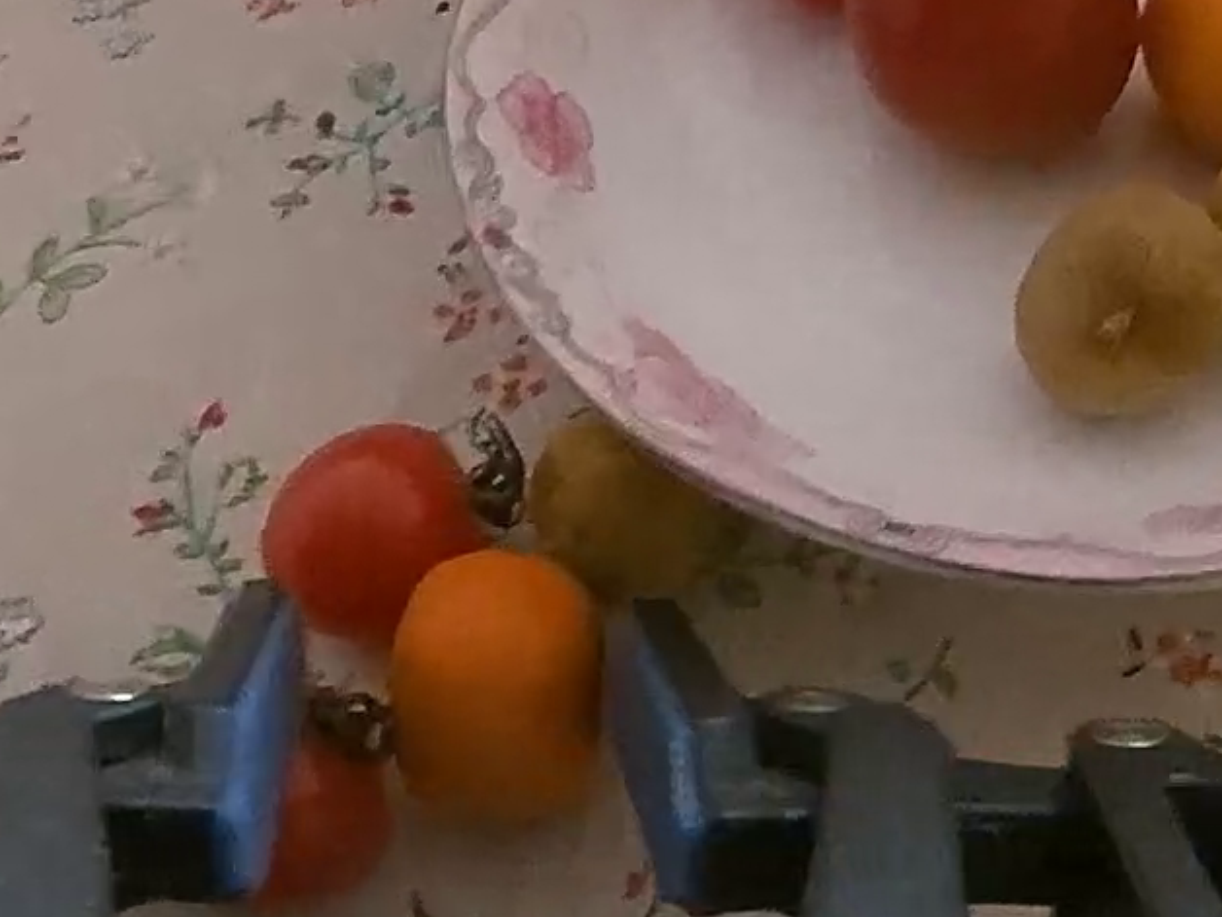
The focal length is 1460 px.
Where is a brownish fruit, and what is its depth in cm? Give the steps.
Position in the image: (625, 530)
Edge pixels: (536, 465), (701, 578)
Span in pixels = √((701 - 536)² + (578 - 465)²) = 200 px
Actual span ≈ 2.5 cm
Distance from the camera = focal length · actual span / span in pixels = 1460 · 2.5 / 200 = 18.2 cm
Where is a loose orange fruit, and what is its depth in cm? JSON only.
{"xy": [499, 686], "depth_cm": 13.3}
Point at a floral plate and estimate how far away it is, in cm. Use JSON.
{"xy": [538, 111], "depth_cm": 21.1}
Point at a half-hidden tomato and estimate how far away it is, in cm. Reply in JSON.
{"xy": [323, 822], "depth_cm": 16.1}
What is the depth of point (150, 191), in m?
0.262
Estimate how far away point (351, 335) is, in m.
0.229
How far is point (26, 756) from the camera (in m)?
0.088
